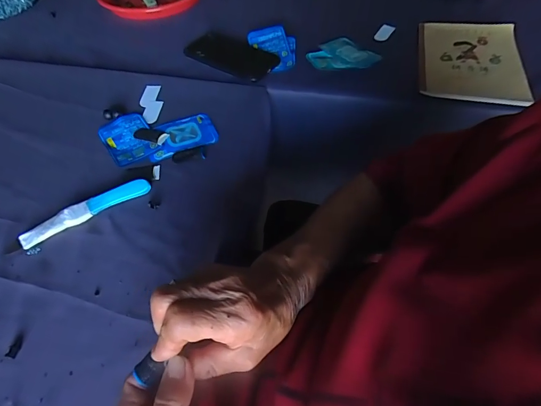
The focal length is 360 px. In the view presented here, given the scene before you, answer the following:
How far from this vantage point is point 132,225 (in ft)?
1.294

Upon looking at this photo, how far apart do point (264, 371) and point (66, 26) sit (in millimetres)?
767

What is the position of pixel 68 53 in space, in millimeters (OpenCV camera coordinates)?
(-376, -279, 642)

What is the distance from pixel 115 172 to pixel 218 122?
0.156 m

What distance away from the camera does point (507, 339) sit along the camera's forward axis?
159 millimetres

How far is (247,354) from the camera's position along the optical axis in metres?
0.242

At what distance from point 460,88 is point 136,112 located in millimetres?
474

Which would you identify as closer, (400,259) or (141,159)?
(400,259)

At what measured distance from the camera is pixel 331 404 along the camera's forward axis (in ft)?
0.666

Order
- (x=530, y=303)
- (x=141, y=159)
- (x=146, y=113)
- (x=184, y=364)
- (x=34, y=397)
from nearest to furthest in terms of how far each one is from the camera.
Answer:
(x=530, y=303), (x=184, y=364), (x=34, y=397), (x=141, y=159), (x=146, y=113)

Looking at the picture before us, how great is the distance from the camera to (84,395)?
29.3cm

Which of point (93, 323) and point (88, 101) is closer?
point (93, 323)

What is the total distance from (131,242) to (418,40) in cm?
57.3

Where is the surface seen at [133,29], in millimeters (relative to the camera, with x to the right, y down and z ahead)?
(-275, -348, 699)

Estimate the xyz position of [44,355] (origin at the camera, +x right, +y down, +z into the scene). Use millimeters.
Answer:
(-203, 137, 309)

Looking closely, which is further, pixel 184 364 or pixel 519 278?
pixel 184 364

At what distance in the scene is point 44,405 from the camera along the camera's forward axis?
0.286 meters

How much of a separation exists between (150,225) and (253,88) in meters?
0.279

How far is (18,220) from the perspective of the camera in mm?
398

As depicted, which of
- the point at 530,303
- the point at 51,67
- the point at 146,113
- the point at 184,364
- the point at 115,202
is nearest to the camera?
the point at 530,303

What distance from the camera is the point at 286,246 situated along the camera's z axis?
313 mm

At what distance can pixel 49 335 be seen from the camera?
0.319 m
